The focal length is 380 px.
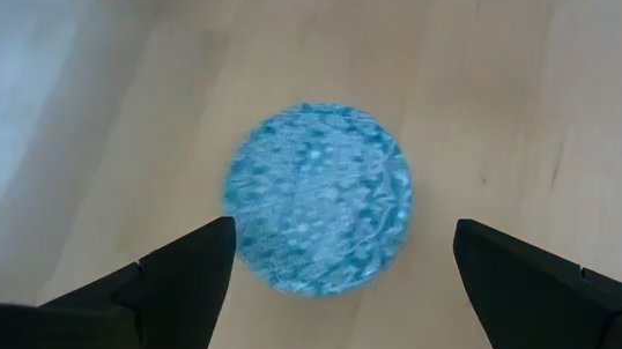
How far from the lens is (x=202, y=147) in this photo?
7.01 inches

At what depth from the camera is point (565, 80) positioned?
0.490ft

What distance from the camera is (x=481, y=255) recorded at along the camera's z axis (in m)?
0.09

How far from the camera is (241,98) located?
18.0 centimetres

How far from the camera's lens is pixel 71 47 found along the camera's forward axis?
21.3 centimetres

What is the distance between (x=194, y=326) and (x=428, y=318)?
0.09 m

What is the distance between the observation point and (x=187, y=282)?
76 millimetres

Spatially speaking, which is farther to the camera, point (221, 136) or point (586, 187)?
point (221, 136)

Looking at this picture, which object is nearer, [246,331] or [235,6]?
[246,331]

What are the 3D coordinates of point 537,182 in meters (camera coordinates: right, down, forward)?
(0.086, 0.003, 0.143)

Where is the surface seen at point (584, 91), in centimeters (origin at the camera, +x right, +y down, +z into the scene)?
(10.8, -3.3, 14.7)

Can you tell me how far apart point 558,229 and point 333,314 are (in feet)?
0.29

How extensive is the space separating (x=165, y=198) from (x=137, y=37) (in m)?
0.10

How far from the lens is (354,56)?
173mm

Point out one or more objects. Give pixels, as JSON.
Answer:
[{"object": "blue holder", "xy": [317, 214]}]

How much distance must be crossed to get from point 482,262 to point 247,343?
3.99 inches

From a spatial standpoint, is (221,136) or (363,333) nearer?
(363,333)

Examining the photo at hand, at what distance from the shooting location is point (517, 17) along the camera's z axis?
0.16 meters
